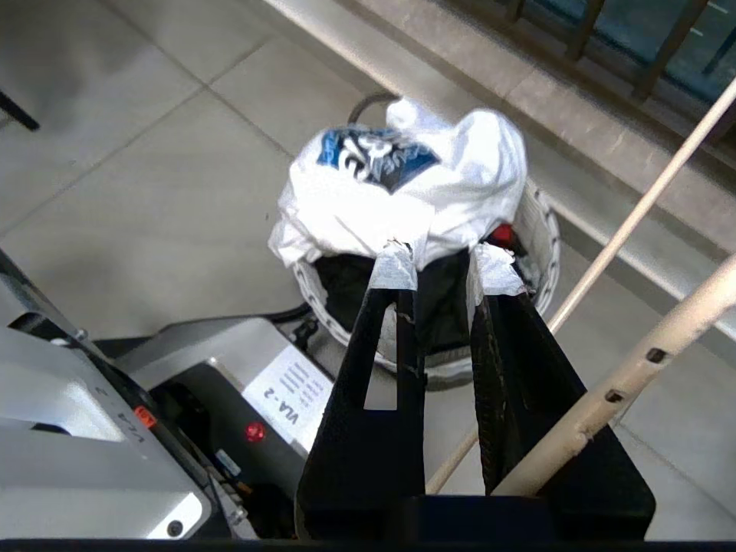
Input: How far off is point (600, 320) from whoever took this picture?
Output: Somewhere near 96.3cm.
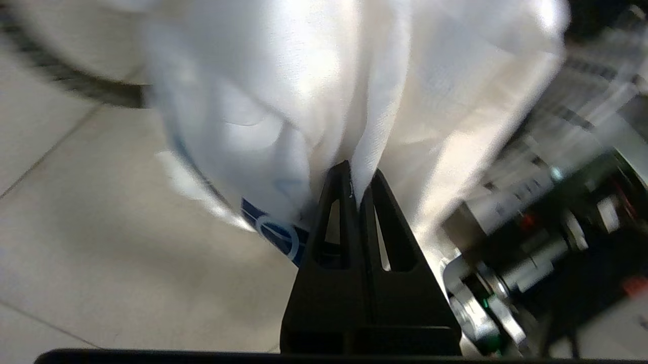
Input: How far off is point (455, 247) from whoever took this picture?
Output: Somewhere near 42.9cm.
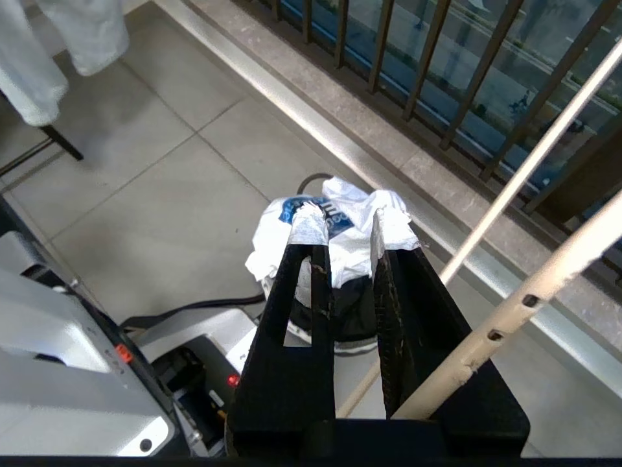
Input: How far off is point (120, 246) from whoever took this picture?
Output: Somewhere near 134.5cm.
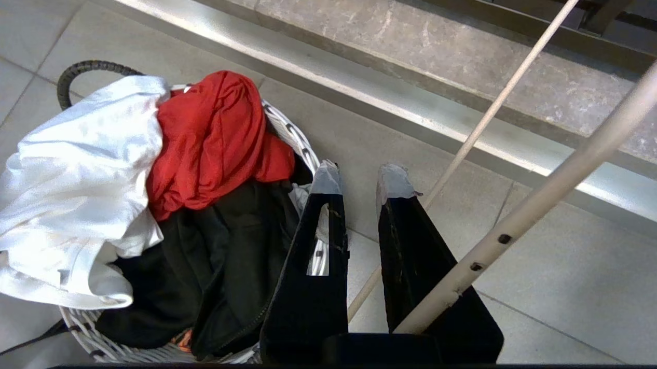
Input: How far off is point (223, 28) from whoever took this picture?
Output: Somewhere near 69.5cm.
